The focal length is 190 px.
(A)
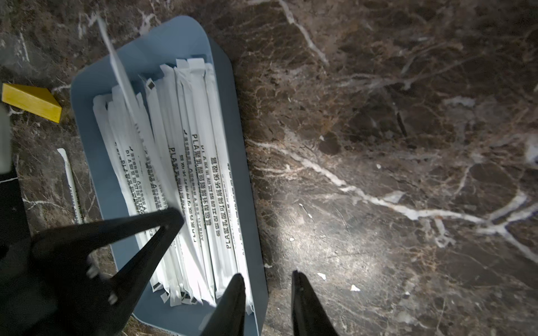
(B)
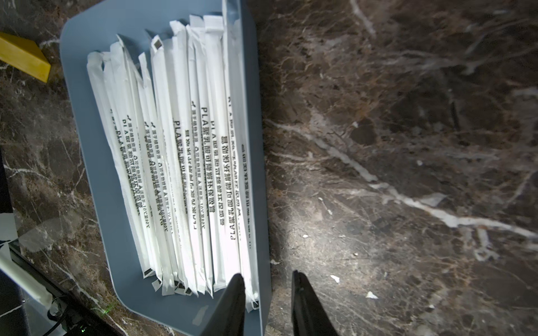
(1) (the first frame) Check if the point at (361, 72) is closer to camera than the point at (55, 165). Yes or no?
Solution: yes
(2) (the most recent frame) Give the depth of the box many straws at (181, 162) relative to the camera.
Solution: about 0.187 meters
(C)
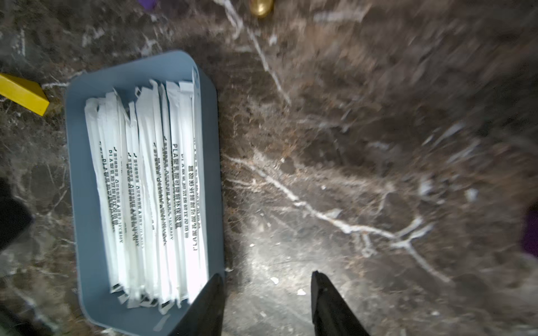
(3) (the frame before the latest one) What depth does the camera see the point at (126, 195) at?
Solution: about 0.213 meters
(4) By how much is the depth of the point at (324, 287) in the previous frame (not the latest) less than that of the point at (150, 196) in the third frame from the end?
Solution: 0.058 meters
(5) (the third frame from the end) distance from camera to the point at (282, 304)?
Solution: about 0.199 meters
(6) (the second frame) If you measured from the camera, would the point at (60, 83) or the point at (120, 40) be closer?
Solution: the point at (120, 40)
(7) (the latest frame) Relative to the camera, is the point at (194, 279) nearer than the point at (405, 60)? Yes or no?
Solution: no
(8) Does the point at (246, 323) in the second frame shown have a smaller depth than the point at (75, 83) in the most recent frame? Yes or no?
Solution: yes
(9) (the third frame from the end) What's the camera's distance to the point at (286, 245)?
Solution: about 0.185 meters
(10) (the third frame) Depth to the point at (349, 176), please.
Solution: about 0.174 meters
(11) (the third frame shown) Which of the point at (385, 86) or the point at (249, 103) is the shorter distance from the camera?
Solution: the point at (385, 86)
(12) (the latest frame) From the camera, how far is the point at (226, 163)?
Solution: about 0.210 meters
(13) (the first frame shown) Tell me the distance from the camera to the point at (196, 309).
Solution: about 0.225 meters
